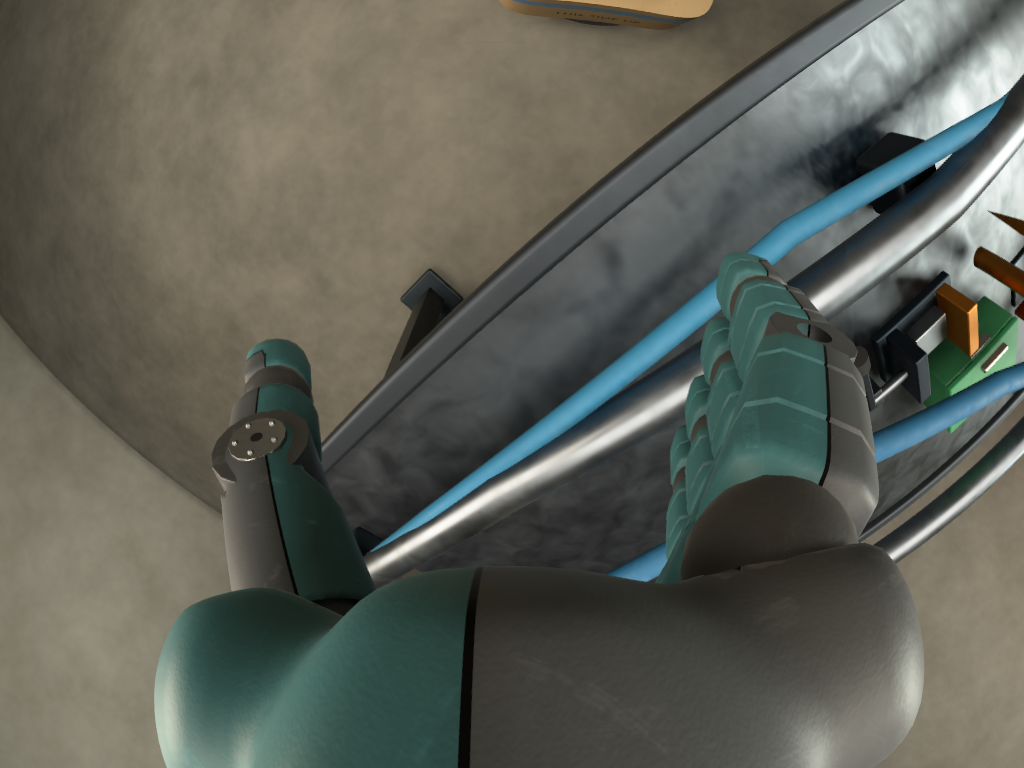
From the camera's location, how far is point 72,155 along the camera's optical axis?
2.823ft

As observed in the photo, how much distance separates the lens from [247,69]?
84.6 centimetres

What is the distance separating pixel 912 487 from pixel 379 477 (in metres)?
1.131

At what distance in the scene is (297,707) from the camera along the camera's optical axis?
0.024 metres

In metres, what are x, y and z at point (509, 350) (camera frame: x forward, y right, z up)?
(0.491, -0.003, 0.038)

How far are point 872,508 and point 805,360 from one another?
0.035 m

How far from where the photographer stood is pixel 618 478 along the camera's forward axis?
0.612m

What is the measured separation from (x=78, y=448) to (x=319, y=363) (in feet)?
5.026

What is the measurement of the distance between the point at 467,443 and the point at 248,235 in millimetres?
1091

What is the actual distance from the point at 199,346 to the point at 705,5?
1.891 metres

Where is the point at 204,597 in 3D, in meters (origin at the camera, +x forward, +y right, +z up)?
(1.565, -1.483, -1.030)

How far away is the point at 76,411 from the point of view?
4.761ft

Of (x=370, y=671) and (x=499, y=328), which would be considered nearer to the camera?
(x=370, y=671)

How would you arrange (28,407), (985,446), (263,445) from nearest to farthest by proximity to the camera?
1. (263,445)
2. (28,407)
3. (985,446)

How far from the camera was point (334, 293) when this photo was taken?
1.261 metres

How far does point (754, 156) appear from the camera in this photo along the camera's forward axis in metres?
0.360

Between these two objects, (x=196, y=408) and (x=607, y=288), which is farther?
(x=196, y=408)

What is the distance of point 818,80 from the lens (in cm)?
30.2

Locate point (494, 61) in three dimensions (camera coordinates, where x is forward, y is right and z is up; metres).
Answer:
(0.901, -0.045, 0.820)

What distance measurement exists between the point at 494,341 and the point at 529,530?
1.136 ft

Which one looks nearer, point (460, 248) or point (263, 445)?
point (263, 445)

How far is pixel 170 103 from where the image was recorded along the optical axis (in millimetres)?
856

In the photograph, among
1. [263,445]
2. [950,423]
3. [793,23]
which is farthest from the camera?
[793,23]
